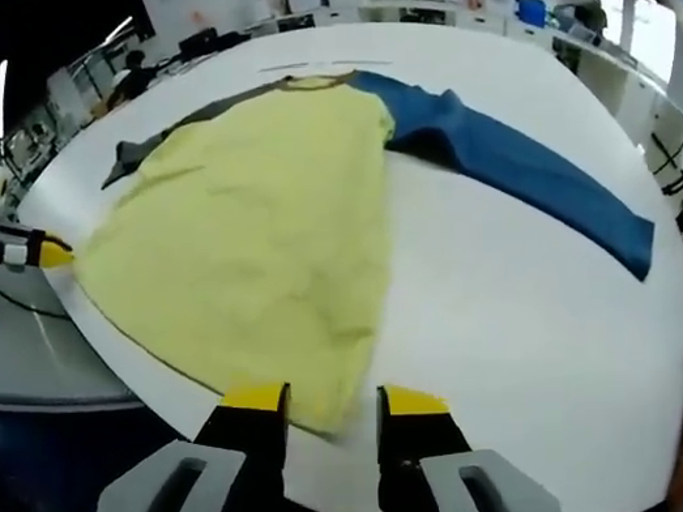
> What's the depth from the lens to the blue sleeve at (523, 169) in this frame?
20.6 cm
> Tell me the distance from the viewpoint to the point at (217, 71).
62.0 cm
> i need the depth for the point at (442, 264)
16.7 cm
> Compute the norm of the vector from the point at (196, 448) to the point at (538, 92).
56.1 cm
